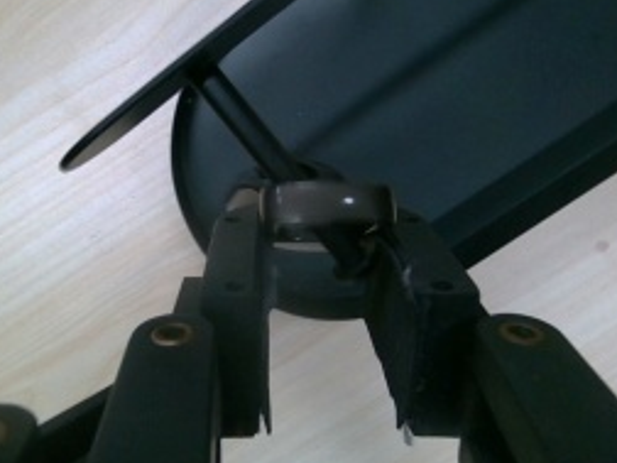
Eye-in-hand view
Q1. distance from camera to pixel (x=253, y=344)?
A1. 7.7 centimetres

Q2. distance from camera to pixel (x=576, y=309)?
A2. 29.2 centimetres

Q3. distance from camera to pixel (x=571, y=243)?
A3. 28.4 centimetres

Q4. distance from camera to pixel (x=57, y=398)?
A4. 27.3 centimetres

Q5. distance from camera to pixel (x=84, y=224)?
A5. 25.7 centimetres

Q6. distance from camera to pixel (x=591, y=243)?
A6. 28.5 centimetres

